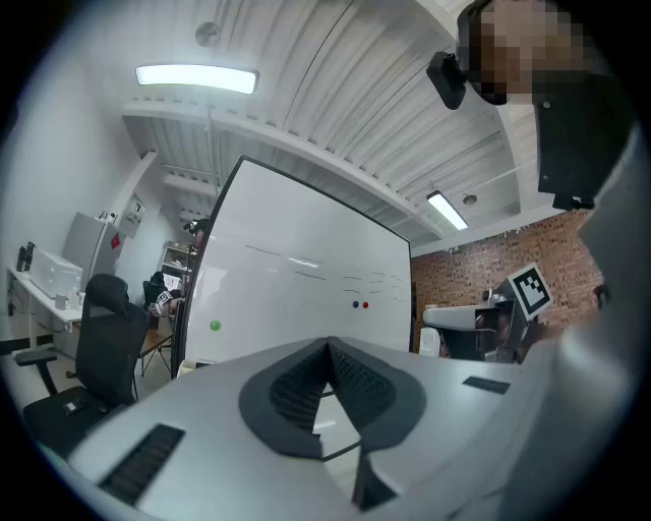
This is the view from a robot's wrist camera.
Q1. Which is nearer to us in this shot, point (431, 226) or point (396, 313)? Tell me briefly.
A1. Looks like point (396, 313).

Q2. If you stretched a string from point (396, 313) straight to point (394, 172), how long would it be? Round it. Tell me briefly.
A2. 2.0m or so.

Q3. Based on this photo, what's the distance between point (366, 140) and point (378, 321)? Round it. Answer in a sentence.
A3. I get 1.9m.

